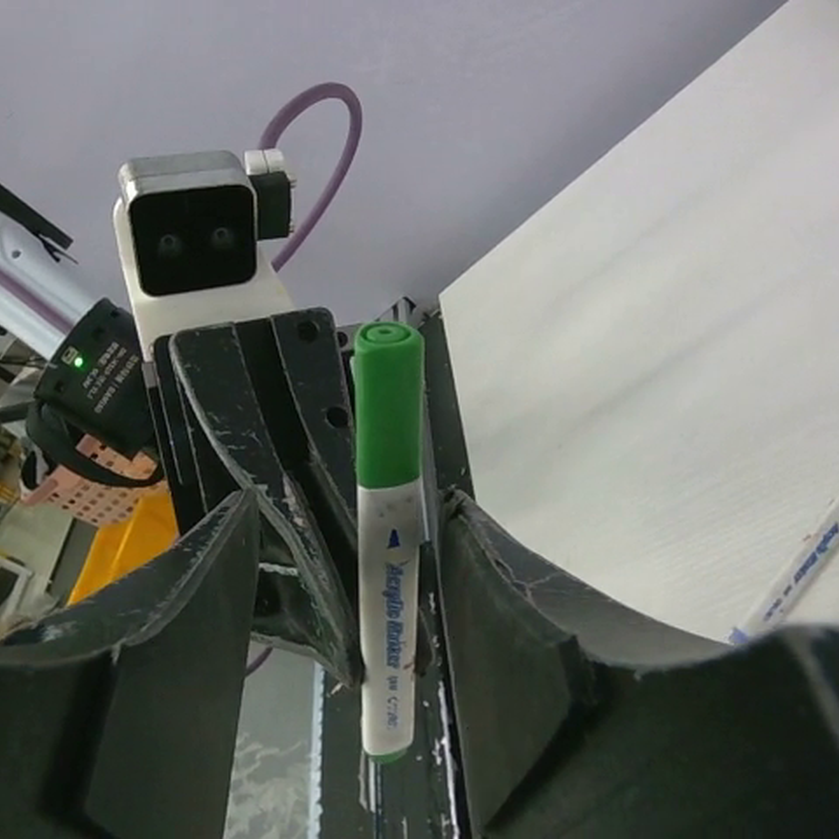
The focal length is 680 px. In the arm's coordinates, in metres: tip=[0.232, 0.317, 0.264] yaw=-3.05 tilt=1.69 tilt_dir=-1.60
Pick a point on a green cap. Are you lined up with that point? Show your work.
Green cap: pixel (388, 348)
Spot straight below the gripper: (805, 808)
Error right in the picture ≈ 0.037 m (measured in the arm's xy plane; from this camera angle, the point appears left of the landing spot)
Error up in the picture ≈ -0.008 m (measured in the arm's xy plane; from this camera angle, the point appears above the landing spot)
Picture right, in the arm's axes = (cos(yaw), sin(yaw)) = (cos(-3.05), sin(-3.05)) = (-0.996, -0.091)
Picture up, in the arm's axes = (-sin(yaw), cos(yaw)) = (0.091, -0.996)
Move = error right × picture right + error up × picture up = 0.037 × (-0.996, -0.091) + (-0.008) × (0.091, -0.996) = (-0.038, 0.005) m
New position = tip + move = (0.232, 0.317) + (-0.038, 0.005) = (0.194, 0.322) m
Distance to move = √((-0.038)² + 0.005²) = 0.038 m
Lined up (within 0.02 m)? 0.038 ≥ 0.02, so no
